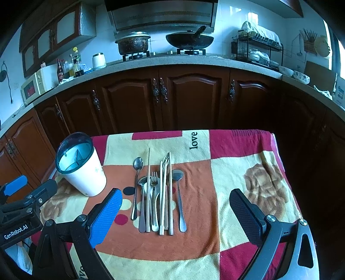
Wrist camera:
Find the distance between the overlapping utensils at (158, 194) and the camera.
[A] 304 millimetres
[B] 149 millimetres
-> [A]
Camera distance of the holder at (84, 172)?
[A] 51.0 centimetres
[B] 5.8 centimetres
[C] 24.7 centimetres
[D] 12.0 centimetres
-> [C]
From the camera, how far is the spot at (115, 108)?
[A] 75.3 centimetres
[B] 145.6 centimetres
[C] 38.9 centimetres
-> [A]
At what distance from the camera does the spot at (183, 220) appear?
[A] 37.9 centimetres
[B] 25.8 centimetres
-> [B]
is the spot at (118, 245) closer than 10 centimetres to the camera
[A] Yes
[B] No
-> [B]
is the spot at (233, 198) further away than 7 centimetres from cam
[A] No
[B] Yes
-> [B]
